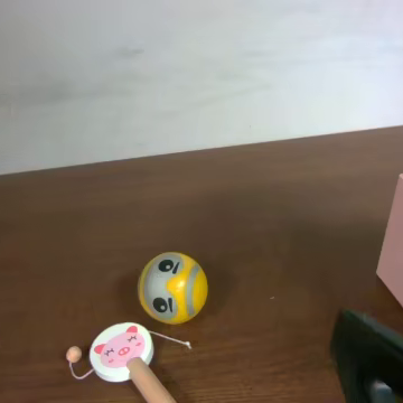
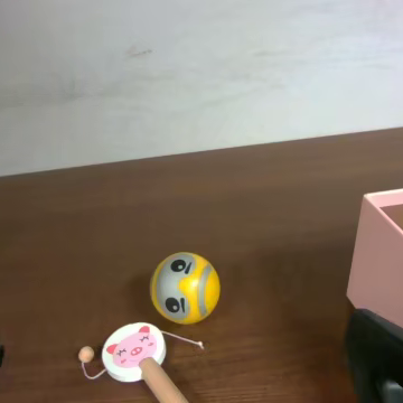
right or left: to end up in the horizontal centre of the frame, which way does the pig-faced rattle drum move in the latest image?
Right
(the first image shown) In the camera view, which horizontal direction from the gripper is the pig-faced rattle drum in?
Left
